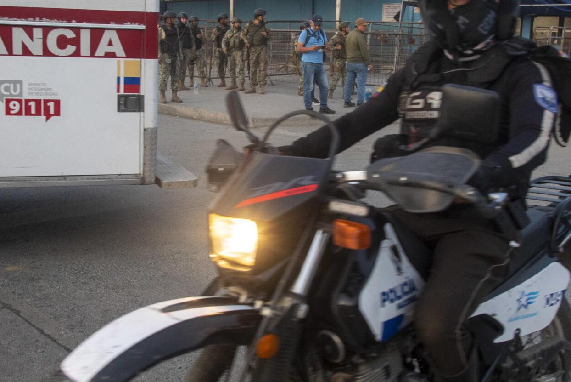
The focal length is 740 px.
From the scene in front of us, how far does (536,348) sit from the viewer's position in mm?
2994

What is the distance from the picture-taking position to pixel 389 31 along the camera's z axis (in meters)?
20.7

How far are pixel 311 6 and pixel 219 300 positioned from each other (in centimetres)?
3138

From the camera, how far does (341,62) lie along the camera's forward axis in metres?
18.1

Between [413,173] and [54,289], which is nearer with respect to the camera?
[413,173]

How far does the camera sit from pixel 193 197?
7.41 meters

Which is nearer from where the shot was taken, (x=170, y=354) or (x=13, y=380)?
(x=170, y=354)

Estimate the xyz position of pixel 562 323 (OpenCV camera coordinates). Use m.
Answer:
(1.18, 0.57, 3.26)

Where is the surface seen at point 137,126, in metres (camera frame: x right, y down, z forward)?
(-1.07, -0.47, 5.32)

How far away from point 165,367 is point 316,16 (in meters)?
11.3

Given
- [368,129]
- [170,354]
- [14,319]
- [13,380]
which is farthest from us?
[14,319]

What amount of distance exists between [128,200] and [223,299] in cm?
524

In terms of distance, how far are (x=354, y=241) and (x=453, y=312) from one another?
49 centimetres

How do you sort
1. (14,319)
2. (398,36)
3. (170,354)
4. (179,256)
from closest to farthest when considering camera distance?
(170,354) < (14,319) < (179,256) < (398,36)

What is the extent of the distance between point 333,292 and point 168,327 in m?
0.47

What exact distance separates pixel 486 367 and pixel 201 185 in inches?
221

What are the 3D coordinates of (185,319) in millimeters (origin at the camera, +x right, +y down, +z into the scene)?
(-257, 330, 1906)

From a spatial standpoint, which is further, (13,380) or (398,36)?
(398,36)

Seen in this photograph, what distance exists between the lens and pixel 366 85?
16445 millimetres

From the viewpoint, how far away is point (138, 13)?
203 inches

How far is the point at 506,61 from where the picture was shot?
102 inches

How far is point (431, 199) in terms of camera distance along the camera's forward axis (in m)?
1.87

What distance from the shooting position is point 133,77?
5.25 metres
